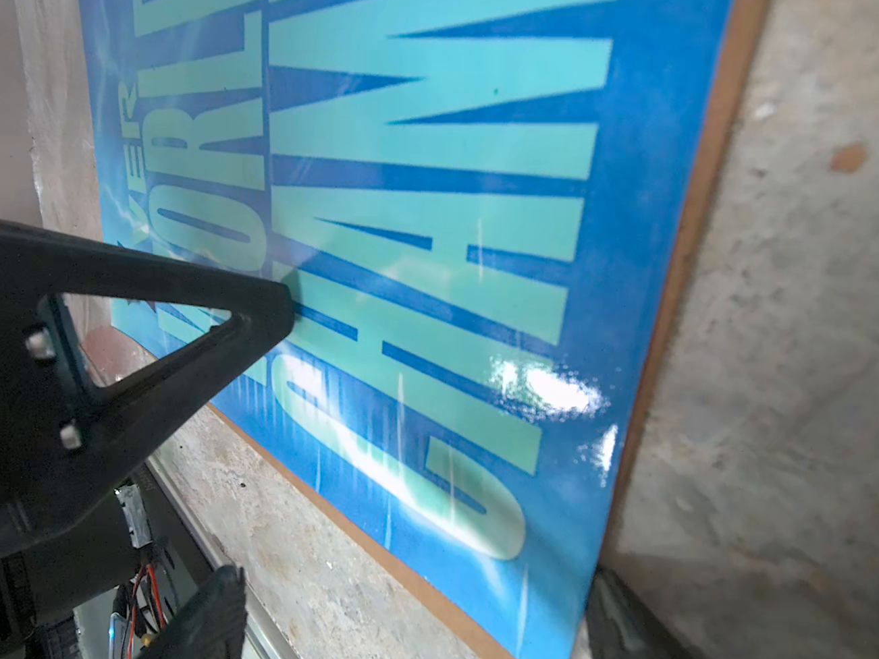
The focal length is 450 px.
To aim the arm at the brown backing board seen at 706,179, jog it 0.045 metres right and 0.076 metres up.
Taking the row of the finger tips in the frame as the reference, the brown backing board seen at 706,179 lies above it.
